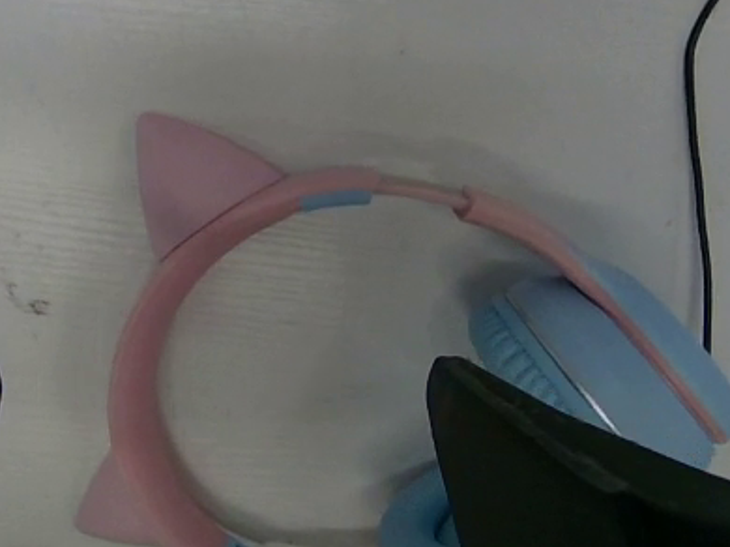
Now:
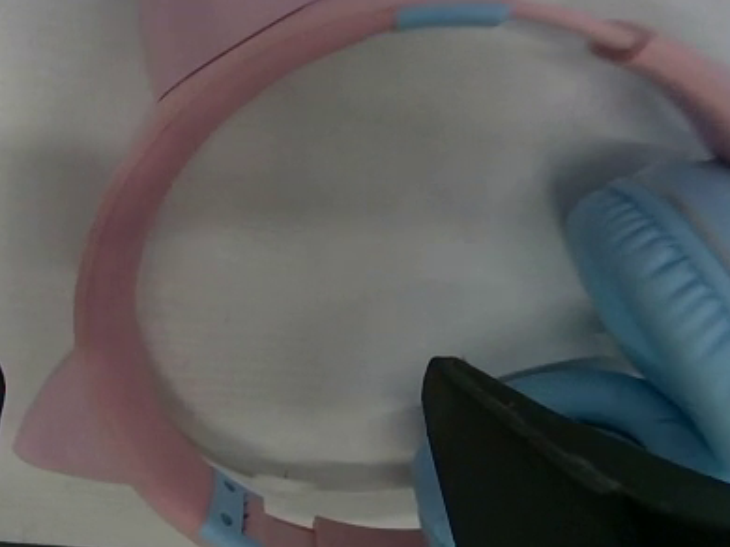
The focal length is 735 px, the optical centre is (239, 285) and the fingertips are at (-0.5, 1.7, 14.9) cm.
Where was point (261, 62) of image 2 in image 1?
[221, 238]
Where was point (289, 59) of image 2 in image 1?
[239, 234]
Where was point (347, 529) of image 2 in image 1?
out of view
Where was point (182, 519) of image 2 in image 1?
out of view
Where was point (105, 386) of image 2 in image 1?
[135, 469]
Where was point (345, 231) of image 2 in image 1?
[307, 345]
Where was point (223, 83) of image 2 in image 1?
[198, 253]
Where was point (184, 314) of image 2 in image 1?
[196, 413]
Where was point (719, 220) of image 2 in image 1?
[548, 326]
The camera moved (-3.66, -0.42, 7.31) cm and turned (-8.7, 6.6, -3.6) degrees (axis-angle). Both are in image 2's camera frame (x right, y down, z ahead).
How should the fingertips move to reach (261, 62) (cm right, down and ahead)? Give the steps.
In image 1: (221, 238)
Lens distortion: small
Corrected for the turn = (221, 238) rotated by (8.7, -6.6, 3.6) degrees = (141, 119)
Disparity in x = 141 − 261 = -120 px
Pixels from centre = 141 − 239 = -98 px
Depth = (focal length × move right − pixels from centre × move ahead) / disparity = (735 × (-3.66) − (-98) × 7.31) / (-120) = (-2690.1 − (-716.38)) / (-120) = -1973.72 / (-120) = 16.4 cm
Right of the camera = (x − centre x) × depth / focal length = (261 − 239) × 16.4 / 735 = 0.5 cm
Down from the camera = (y − centre y) × depth / focal length = (62 − 285) × 16.4 / 735 = -5.0 cm
From the fingertips = (right, down, depth) − fingertips = (0.5, -5.0, 16.4) − (-0.5, 1.7, 14.9) = (1.0, -6.7, 1.5) cm
Between the fingers? no
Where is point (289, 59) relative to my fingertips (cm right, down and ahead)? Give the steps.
In image 1: (239, 234)
Lens distortion: small
Corrected for the turn = (239, 234) rotated by (8.7, -6.6, 3.6) degrees = (160, 116)
Disparity in x = 160 − 289 = -129 px
Pixels from centre = 160 − 239 = -79 px
Depth = (focal length × move right − pixels from centre × move ahead) / disparity = (735 × (-3.66) − (-79) × 7.31) / (-129) = (-2690.1 − (-577.49)) / (-129) = -2112.61 / (-129) = 16.4 cm
Right of the camera = (x − centre x) × depth / focal length = (289 − 239) × 16.4 / 735 = 1.1 cm
Down from the camera = (y − centre y) × depth / focal length = (59 − 285) × 16.4 / 735 = -5.0 cm
From the fingertips = (right, down, depth) − fingertips = (1.1, -5.0, 16.4) − (-0.5, 1.7, 14.9) = (1.6, -6.7, 1.5) cm
Between the fingers? no
